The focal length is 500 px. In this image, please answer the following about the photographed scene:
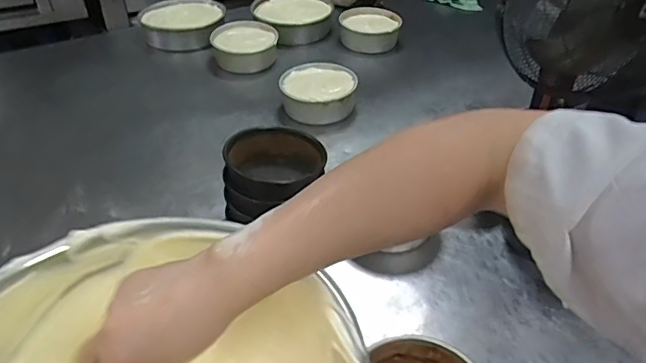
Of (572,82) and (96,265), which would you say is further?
(572,82)

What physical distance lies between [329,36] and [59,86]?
32.62 inches

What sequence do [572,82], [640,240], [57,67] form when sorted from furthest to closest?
[57,67] > [572,82] > [640,240]

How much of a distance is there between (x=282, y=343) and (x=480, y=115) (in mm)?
331

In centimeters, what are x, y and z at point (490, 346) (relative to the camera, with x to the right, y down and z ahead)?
(25.2, 24.7, 75.9)

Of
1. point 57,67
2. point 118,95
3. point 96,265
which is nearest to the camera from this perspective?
point 96,265

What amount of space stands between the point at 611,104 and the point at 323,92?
728 millimetres

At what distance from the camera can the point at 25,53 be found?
1518 mm

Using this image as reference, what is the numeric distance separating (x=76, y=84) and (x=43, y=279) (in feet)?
3.756

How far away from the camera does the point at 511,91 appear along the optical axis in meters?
1.367

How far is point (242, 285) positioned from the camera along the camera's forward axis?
34.9 cm

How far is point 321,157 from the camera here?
2.709ft

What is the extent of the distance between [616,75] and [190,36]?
113.3cm

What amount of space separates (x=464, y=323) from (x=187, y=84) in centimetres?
93.0

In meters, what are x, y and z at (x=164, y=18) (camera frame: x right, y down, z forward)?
(-0.474, -0.489, 1.456)

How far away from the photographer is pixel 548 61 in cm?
105.2

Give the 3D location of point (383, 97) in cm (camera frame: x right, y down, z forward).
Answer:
(16.3, -22.8, 133.3)

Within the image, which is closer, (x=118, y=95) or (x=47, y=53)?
(x=118, y=95)

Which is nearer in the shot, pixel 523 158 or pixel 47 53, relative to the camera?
pixel 523 158

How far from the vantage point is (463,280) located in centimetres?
84.4

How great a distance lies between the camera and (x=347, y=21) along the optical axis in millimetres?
1559

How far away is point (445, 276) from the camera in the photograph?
33.38 inches

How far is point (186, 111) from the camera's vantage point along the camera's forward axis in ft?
3.979
